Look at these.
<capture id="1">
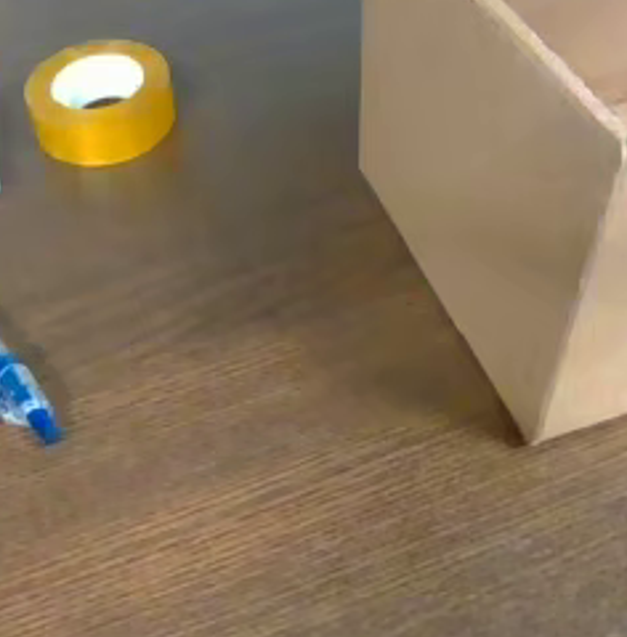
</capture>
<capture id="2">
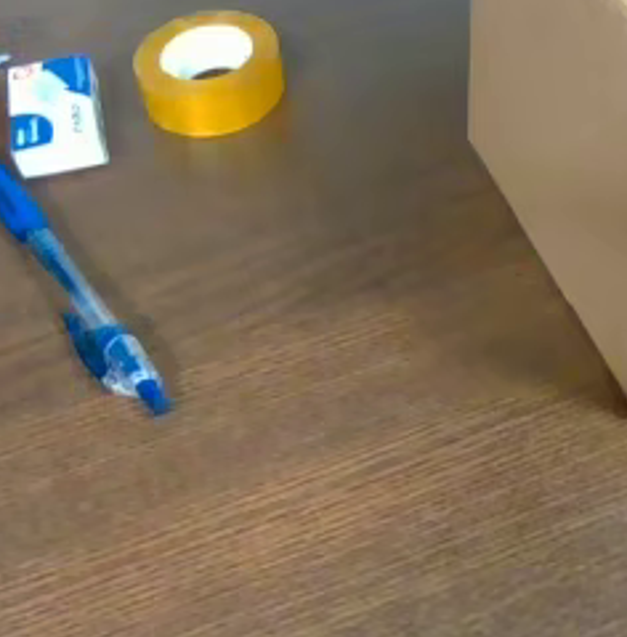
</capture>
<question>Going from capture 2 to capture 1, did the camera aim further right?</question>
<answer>yes</answer>
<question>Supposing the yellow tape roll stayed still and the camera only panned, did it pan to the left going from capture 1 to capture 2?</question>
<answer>yes</answer>
